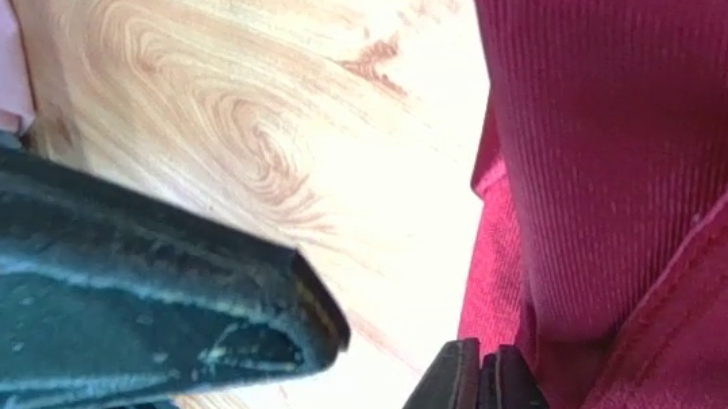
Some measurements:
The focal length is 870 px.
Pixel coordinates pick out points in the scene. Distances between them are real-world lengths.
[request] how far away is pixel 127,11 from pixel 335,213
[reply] 0.123 metres.
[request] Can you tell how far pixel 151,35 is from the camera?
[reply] 0.295 metres.
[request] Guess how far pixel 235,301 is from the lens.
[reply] 0.066 metres.
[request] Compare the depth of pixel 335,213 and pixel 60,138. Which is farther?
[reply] Pixel 60,138.
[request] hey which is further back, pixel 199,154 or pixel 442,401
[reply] Pixel 199,154.
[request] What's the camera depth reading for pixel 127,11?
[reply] 0.306 metres.
